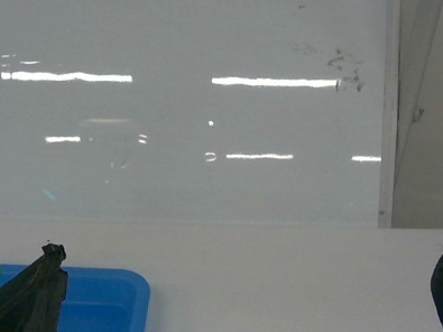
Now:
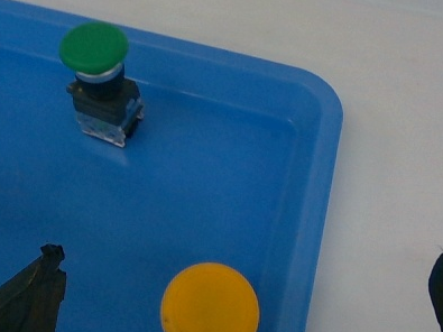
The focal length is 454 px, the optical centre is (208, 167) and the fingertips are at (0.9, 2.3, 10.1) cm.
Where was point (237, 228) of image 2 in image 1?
out of view
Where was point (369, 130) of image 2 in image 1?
[175, 301]
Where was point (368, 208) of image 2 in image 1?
out of view
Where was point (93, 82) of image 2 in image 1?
out of view
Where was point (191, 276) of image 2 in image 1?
out of view
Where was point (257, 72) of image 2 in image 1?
[93, 276]
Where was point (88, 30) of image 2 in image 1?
out of view
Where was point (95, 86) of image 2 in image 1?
out of view
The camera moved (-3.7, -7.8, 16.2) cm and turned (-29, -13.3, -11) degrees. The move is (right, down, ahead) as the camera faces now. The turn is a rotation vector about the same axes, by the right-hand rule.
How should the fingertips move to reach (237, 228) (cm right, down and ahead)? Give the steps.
Same point in image 1: out of view, so can't triangulate
Estimated depth ≈ 27.4 cm
Right of the camera = (x − centre x) × depth ÷ focal length = (237 − 208) × 27.4 ÷ 454 = 1.8 cm
Down from the camera = (y − centre y) × depth ÷ focal length = (228 − 167) × 27.4 ÷ 454 = 3.7 cm
Offset = (right, down, depth) − fingertips = (1.8, 3.7, 27.4) − (0.9, 2.3, 10.1) = (0.9, 1.4, 17.3) cm
Would closing now pinch that exact spot? no
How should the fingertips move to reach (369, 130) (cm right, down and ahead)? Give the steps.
Same point in image 1: (175, 301)
Lens distortion: small
Corrected for the turn = (175, 301) rotated by (29, 13.3, 11) degrees = (280, 68)
Disparity in x = 280 − 369 = -89 px
Pixels from centre = 280 − 208 = 72 px
Depth = (focal length × move right − pixels from centre × move ahead) ÷ disparity = (454 × (-3.7) − 72 × 16.2) ÷ (-89) = (-1679.8 − 1166.4) ÷ (-89) = -2846.2 ÷ (-89) = 32.0 cm
Right of the camera = (x − centre x) × depth ÷ focal length = (369 − 208) × 32.0 ÷ 454 = 11.3 cm
Down from the camera = (y − centre y) × depth ÷ focal length = (130 − 167) × 32.0 ÷ 454 = -2.6 cm
Offset = (right, down, depth) − fingertips = (11.3, -2.6, 32.0) − (0.9, 2.3, 10.1) = (10.4, -4.9, 21.9) cm
Would closing now pinch that exact spot? no
